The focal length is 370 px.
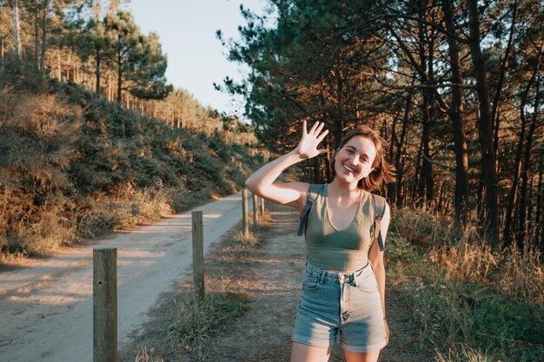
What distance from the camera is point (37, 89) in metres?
12.5

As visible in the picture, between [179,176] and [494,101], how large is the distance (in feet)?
57.8

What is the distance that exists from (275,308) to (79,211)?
27.5ft

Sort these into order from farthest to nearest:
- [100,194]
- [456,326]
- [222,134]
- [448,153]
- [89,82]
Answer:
[222,134] → [89,82] → [448,153] → [100,194] → [456,326]

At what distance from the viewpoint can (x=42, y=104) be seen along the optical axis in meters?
10.5

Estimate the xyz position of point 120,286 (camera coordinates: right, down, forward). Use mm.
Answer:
(-2478, 1732, 6094)

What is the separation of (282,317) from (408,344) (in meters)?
1.56

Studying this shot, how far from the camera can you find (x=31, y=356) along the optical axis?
3826 mm

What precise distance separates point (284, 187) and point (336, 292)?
0.62 metres

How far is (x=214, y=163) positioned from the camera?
29891mm

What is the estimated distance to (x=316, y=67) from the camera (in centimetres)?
783

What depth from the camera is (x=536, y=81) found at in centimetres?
1118

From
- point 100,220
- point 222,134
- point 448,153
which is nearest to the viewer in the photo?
point 100,220

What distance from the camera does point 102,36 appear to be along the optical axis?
80.2 feet

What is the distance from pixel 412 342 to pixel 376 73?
357 inches

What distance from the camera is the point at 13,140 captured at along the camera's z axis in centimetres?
904

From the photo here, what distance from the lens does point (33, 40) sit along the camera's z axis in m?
31.7

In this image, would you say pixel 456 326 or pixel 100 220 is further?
pixel 100 220

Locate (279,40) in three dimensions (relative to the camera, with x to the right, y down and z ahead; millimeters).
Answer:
(172, -3286, 8703)

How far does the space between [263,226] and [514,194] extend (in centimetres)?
874

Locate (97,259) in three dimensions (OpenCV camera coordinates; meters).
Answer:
(-1.20, 0.54, 2.56)

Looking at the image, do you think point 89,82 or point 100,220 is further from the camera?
point 89,82

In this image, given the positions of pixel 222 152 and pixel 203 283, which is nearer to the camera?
pixel 203 283
